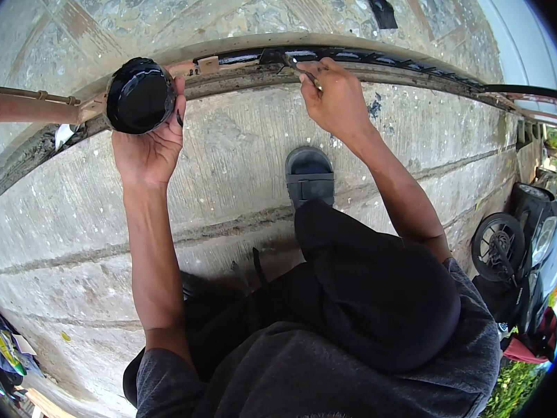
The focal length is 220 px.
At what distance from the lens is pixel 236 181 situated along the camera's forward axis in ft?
1.537

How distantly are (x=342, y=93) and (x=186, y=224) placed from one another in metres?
0.432

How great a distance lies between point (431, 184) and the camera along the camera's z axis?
664 millimetres

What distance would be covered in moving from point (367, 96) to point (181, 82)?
457mm

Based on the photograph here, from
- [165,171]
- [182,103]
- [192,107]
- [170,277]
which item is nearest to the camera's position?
[182,103]

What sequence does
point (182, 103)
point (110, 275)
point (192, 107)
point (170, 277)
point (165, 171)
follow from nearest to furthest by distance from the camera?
1. point (182, 103)
2. point (165, 171)
3. point (170, 277)
4. point (192, 107)
5. point (110, 275)

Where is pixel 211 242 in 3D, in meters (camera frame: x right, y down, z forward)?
(-0.166, 0.085, 0.513)

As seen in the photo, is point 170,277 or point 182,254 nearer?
point 170,277

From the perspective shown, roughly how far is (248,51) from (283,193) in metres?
0.328

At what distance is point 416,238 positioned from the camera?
10.44 inches

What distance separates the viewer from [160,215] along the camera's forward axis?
229 mm

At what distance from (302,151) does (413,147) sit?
0.406 metres

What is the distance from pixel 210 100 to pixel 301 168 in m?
0.243

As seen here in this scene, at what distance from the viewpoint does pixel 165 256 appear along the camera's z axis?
0.804 feet

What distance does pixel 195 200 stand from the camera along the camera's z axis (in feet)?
1.512

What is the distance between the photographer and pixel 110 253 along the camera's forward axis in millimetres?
454

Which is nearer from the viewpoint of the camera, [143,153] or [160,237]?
[143,153]

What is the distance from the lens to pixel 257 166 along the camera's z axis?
1.538ft

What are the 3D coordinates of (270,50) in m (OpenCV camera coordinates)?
(-0.008, -0.274, 0.297)

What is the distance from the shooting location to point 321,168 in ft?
1.543

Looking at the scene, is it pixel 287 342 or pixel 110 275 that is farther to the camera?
pixel 110 275

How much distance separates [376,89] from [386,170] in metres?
0.341

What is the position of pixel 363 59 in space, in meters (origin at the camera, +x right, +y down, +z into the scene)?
(0.205, -0.344, 0.381)
